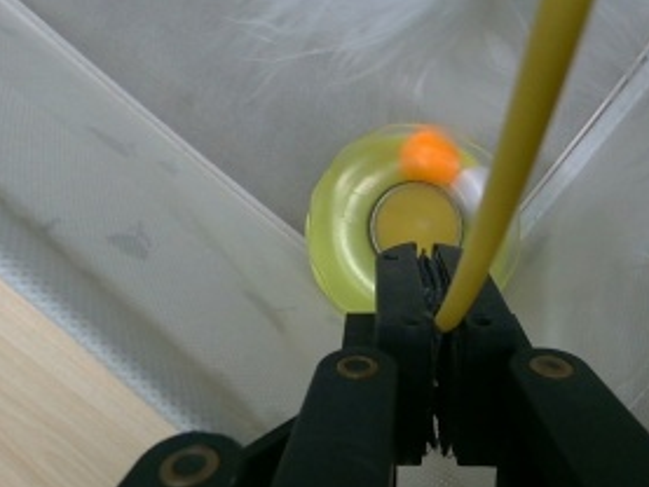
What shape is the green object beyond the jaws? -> It is round, like a ring with a circular centre.
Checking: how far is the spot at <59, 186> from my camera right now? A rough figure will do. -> 137 mm from the camera.
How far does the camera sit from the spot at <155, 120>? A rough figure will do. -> Estimated at 281 mm.
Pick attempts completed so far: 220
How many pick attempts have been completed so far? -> 220 pick attempts
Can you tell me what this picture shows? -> A black gripper holds a yellow, rod-like object above a round green item with an orange spot and a white spot, set among pale, translucent surfaces with some white feathery material nearby.
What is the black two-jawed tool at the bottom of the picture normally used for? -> Gripping and picking things up
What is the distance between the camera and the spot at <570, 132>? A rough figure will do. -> Maybe 242 mm.
